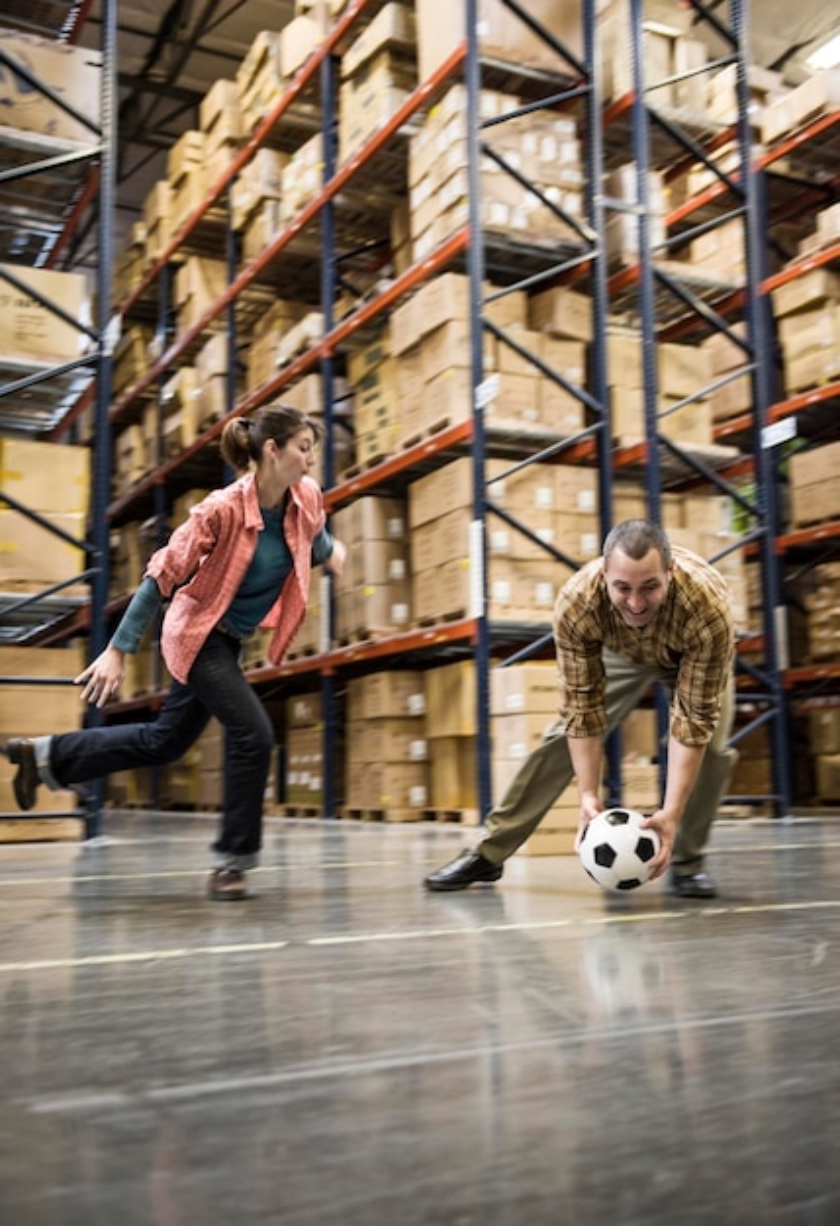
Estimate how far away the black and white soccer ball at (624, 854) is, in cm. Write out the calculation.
Opposite edges: (618, 807), (618, 891)
Physical size ≈ 23.3 cm
Size in pixels = 891 − 807 = 84 px
Focal length ≈ 1140 px
Distance from the camera = focal length × physical size / size in pixels = 1140 × 23.3 / 84 = 316.2 cm
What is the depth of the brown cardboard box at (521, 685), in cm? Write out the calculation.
Opposite edges: (490, 689), (560, 690)
Physical size ≈ 36.8 cm
Size in pixels = √((560 − 490)² + (690 − 689)²) = 70 px
Distance from the camera = focal length × physical size / size in pixels = 1140 × 36.8 / 70 = 599.3 cm
